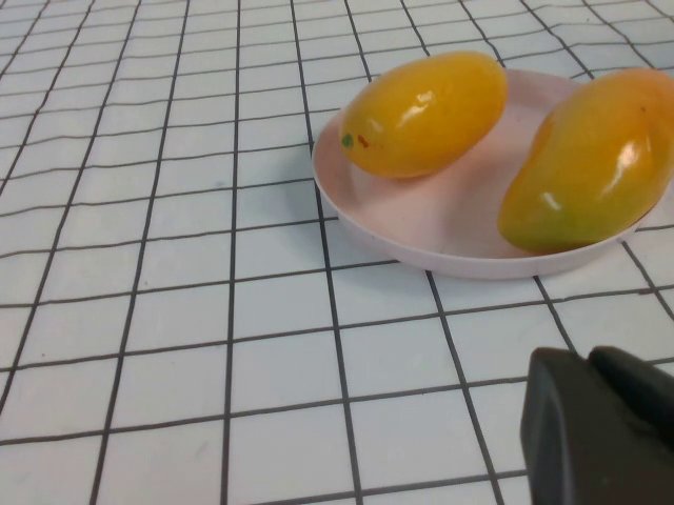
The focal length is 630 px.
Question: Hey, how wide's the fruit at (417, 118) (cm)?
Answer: Around 5.6 centimeters, I'd say.

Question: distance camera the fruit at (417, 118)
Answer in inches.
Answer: 12.4 inches from the camera.

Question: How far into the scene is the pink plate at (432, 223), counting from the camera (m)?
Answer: That's 0.333 meters.

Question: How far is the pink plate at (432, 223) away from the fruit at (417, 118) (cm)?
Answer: Around 5.5 centimeters, point to point.

